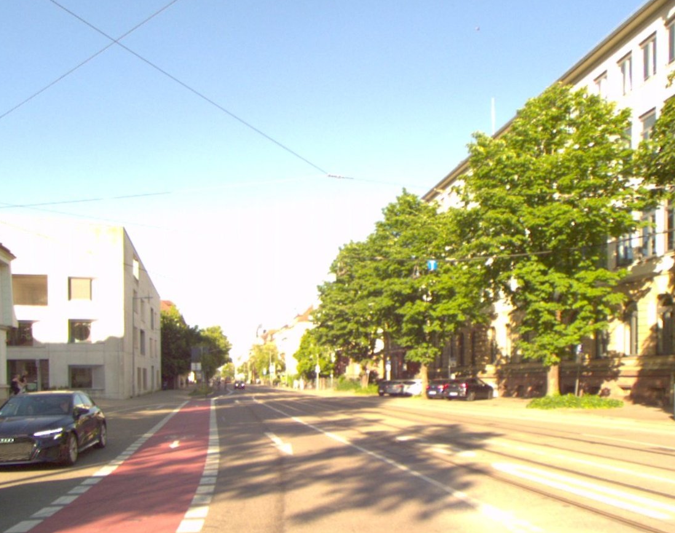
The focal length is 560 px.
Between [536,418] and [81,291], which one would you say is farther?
[81,291]

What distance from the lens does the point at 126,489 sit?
27.0ft

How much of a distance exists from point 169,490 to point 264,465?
2489 mm

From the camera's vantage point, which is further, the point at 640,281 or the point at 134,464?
the point at 640,281

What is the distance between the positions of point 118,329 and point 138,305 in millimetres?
8475

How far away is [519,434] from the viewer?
15426 mm

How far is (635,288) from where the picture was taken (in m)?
29.5

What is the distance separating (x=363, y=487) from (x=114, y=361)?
39.4m

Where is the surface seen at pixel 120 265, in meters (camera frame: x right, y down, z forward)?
(-17.12, 0.06, 44.46)

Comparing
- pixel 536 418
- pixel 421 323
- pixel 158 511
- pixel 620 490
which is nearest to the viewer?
pixel 158 511

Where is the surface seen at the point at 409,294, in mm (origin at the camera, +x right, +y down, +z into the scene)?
(4861, 2048, 39172)

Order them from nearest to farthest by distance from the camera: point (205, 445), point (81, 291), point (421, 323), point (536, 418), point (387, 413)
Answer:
point (205, 445) < point (536, 418) < point (387, 413) < point (421, 323) < point (81, 291)

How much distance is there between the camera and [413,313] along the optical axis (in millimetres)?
38124

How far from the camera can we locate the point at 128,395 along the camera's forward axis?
43426 mm

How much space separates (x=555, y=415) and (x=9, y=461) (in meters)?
21.2

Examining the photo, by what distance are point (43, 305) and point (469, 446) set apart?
3952 cm

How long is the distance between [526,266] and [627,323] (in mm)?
9055

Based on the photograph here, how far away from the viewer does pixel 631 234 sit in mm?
27820

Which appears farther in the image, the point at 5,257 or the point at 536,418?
the point at 5,257

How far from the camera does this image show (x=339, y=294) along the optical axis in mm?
56134

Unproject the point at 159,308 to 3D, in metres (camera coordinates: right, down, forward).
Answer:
(-22.37, 5.39, 69.62)

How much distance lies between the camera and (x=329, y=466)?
10.0 metres

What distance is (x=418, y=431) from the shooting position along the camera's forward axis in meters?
16.3
